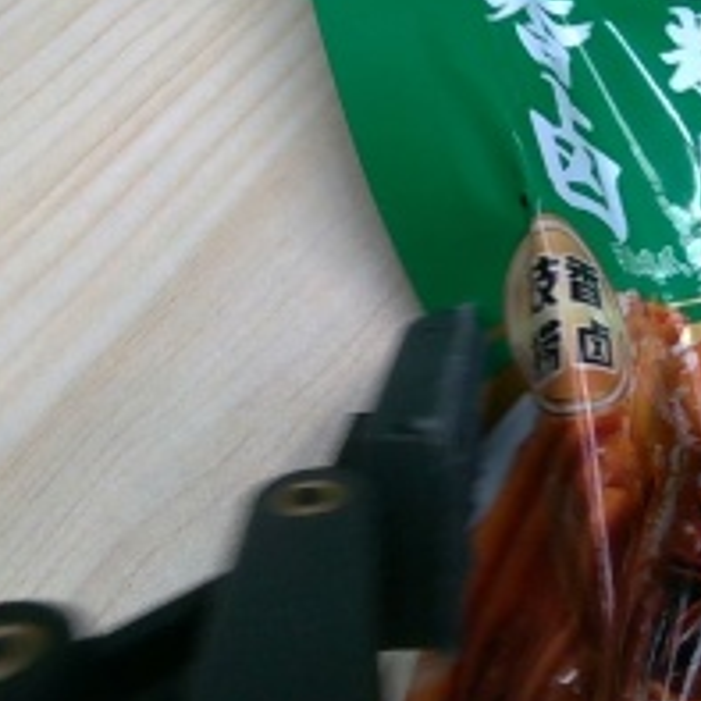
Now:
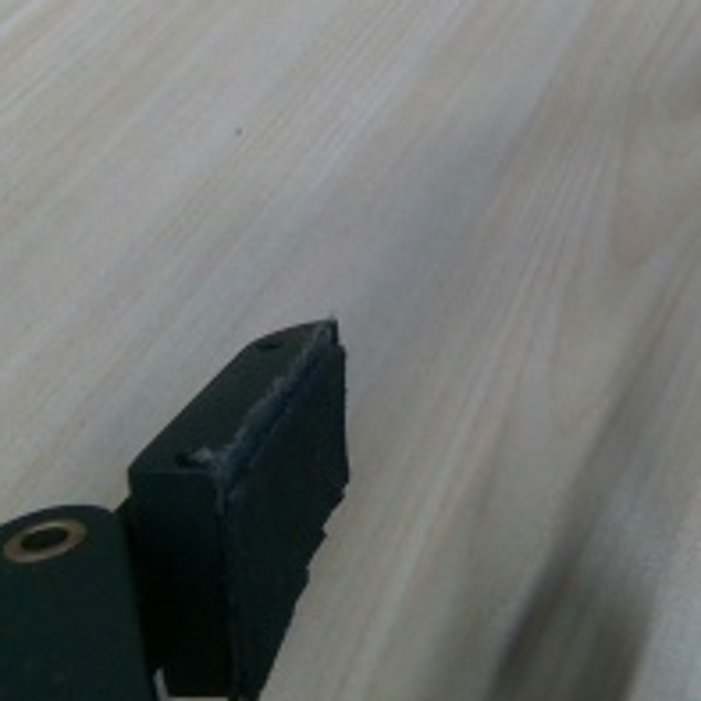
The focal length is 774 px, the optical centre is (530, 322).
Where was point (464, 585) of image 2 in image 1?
out of view
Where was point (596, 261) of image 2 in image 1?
out of view
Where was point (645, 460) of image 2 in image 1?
out of view
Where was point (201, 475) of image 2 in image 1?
on the gripper
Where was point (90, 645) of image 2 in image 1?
on the gripper
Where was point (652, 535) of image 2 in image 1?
out of view
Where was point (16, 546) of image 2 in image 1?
on the gripper
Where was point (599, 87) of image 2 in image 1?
out of view
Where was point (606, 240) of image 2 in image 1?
out of view
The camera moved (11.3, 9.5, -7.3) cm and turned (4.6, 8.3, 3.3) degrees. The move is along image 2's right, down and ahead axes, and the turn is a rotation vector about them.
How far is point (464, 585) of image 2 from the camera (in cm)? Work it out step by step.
Same point in image 1: out of view, so can't triangulate
Depth ≈ 13.5 cm
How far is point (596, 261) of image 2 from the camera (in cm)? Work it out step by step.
Same point in image 1: out of view, so can't triangulate
Depth ≈ 17.4 cm
